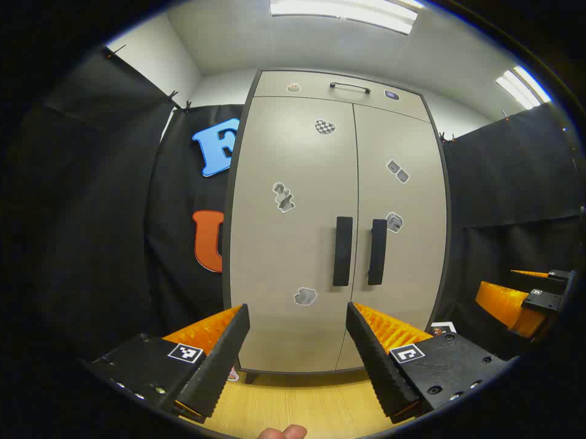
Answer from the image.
Please tell me whether the shoe cabinet located at (336, 231) or the surface at (198, 194) is farther from the camera. Tell me briefly. Answer: The surface at (198, 194) is the farther one.
Find the distance between the surface at (381, 270) and the camera. Give it in cm. Tell me briefly. Answer: Estimated at 32.3 centimeters.
How long would a straight line from the shoe cabinet located at (336, 231) to the surface at (160, 276) be, in cm? Tell me briefly. Answer: Looks like 79.7 centimeters.
Looking at this photo, what's the depth of the surface at (160, 230), in cm? Tell me briefly. Answer: Roughly 70.3 centimeters.
Do you think the surface at (453, 214) or the surface at (160, 276) is closer to the camera? Tell me briefly. Answer: The surface at (160, 276) is closer.
